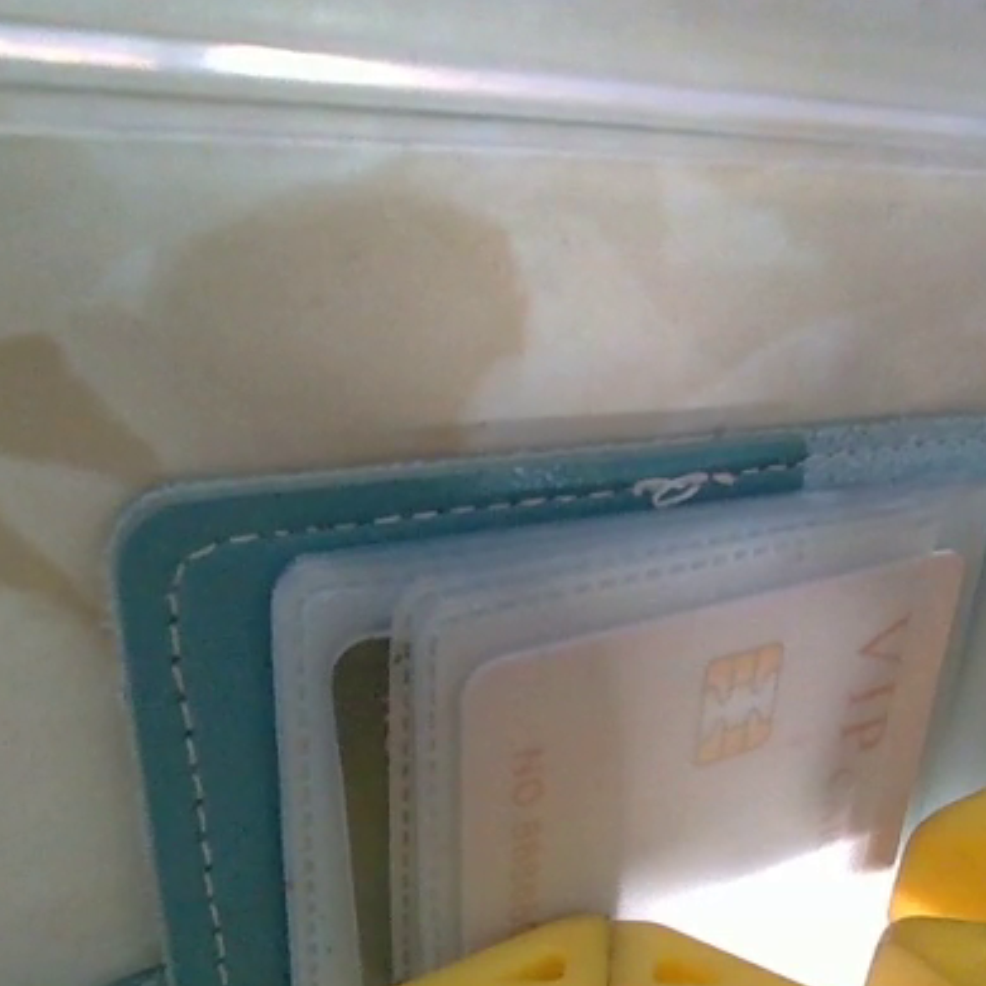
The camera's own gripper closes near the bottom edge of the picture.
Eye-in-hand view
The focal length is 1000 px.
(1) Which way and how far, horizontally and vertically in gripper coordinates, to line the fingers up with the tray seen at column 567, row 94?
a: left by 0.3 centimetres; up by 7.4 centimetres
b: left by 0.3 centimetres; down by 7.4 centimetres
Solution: a
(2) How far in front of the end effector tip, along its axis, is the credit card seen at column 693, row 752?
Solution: 0.6 centimetres.
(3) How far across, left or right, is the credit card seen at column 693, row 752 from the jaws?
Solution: Right by 0.8 centimetres.
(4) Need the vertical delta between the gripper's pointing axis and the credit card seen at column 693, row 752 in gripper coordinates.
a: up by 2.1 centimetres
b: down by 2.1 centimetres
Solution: a
